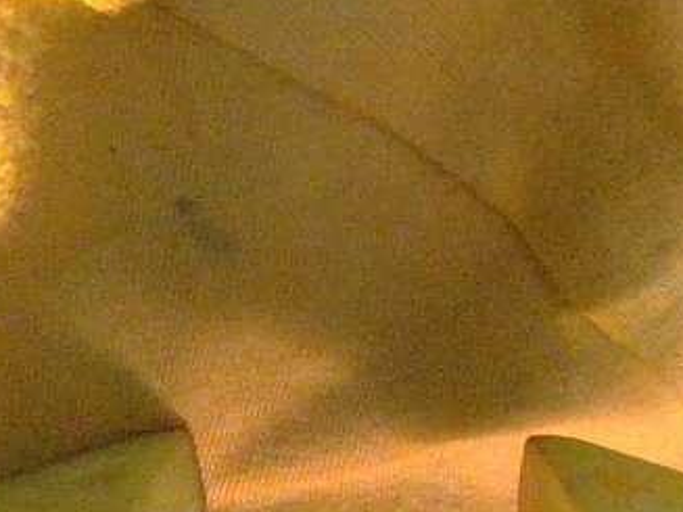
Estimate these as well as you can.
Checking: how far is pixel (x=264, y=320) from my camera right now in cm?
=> around 8.9 centimeters
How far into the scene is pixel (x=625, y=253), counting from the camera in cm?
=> around 9.2 centimeters
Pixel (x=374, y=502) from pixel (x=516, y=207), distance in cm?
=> around 4.2 centimeters
